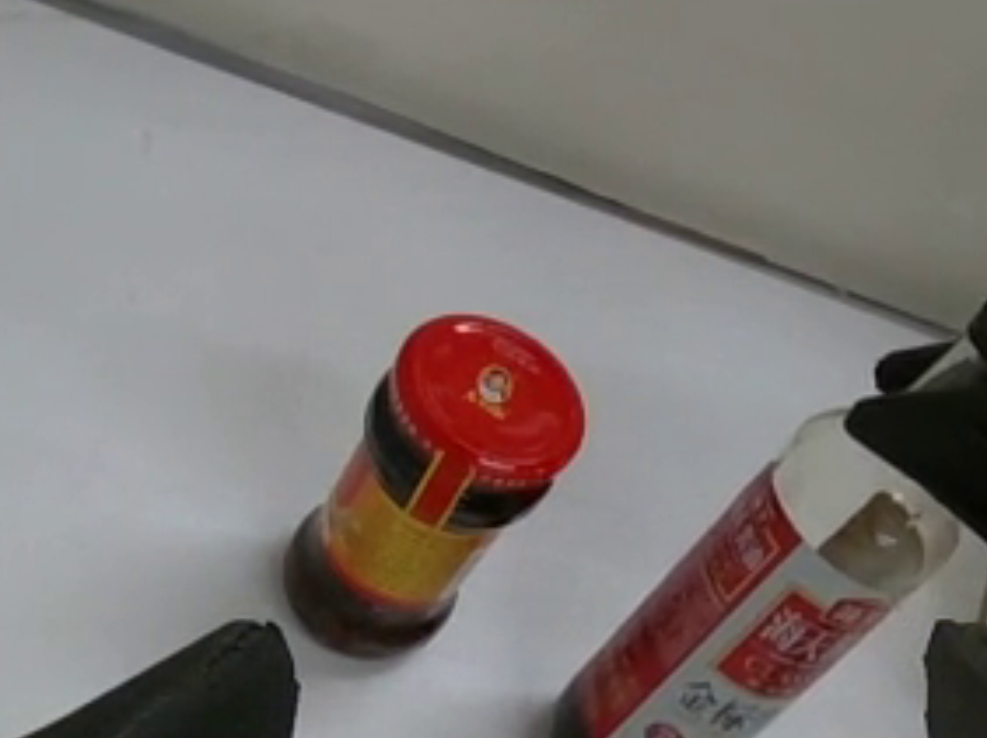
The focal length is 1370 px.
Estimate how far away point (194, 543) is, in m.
0.510
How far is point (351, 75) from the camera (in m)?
0.696
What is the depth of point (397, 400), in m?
0.427
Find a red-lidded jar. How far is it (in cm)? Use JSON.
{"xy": [477, 417], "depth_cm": 43.2}
